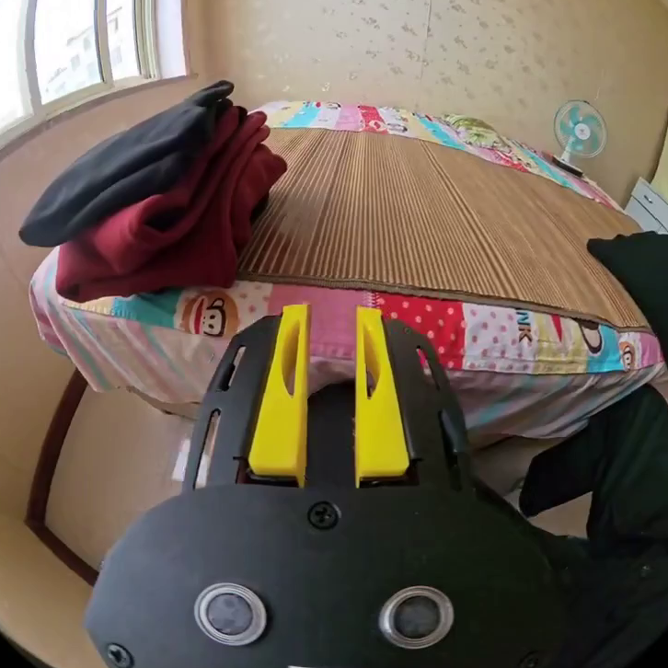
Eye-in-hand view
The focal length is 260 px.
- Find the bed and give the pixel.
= [406, 203]
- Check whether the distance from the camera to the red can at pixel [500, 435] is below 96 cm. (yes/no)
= Not in this picture.
